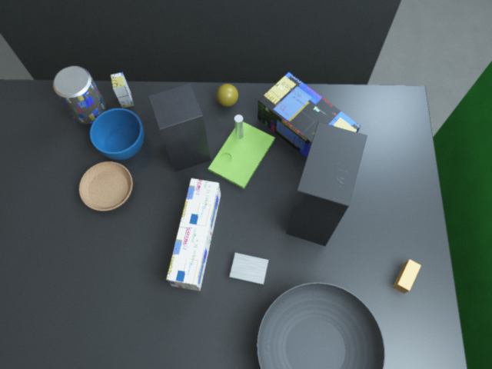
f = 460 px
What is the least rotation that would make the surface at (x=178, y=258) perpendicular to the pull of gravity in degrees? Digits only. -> 0
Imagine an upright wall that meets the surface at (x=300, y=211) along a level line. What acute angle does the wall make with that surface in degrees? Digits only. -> 0
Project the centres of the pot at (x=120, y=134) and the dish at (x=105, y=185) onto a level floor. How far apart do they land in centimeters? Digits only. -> 11
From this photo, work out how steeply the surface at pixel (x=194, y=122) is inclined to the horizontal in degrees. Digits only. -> 89
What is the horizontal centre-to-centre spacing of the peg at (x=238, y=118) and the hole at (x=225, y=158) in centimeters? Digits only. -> 6
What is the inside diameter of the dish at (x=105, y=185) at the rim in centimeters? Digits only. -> 10
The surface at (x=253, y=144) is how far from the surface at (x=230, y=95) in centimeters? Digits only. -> 11
